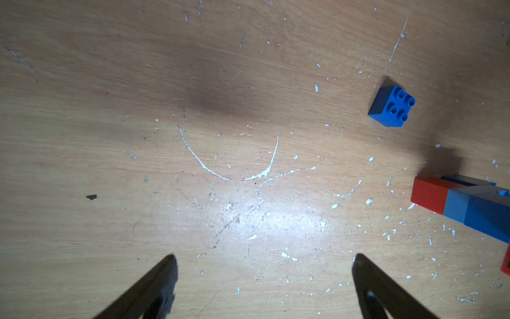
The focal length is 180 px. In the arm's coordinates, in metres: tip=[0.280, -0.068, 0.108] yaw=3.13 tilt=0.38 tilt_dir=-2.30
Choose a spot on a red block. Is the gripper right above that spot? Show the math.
Red block: at (431, 188)
Going straight down, the gripper lands at: (234, 191)
Gap right in the image ~ 0.248 m
Gap up in the image ~ -0.011 m
Image right, in the arm's axes = (cos(yaw), sin(yaw)) = (cos(3.13), sin(3.13)) = (-1.000, 0.012)
Image up, in the arm's axes = (-sin(yaw), cos(yaw)) = (-0.012, -1.000)
Move = gap right * image right + gap up * image up = 0.248 * (-1.000, 0.012) + (-0.011) * (-0.012, -1.000) = (-0.248, 0.014) m
Goal = tip + move = (0.280, -0.068) + (-0.248, 0.014) = (0.032, -0.054) m
Length of the move = sqrt((-0.248)**2 + 0.014**2) = 0.248 m
Lined up (within 0.02 m)? 0.248 >= 0.02, so no
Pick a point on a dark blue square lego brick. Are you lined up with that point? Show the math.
Dark blue square lego brick: at (392, 104)
Going straight down, the gripper lands at: (234, 191)
Gap right in the image ~ 0.167 m
Gap up in the image ~ 0.085 m
Image right, in the arm's axes = (cos(yaw), sin(yaw)) = (cos(3.13), sin(3.13)) = (-1.000, 0.012)
Image up, in the arm's axes = (-sin(yaw), cos(yaw)) = (-0.012, -1.000)
Move = gap right * image right + gap up * image up = 0.167 * (-1.000, 0.012) + 0.085 * (-0.012, -1.000) = (-0.168, -0.083) m
Goal = tip + move = (0.280, -0.068) + (-0.168, -0.083) = (0.112, -0.151) m
Length of the move = sqrt((-0.168)**2 + (-0.083)**2) = 0.187 m
Lined up (within 0.02 m)? 0.187 >= 0.02, so no
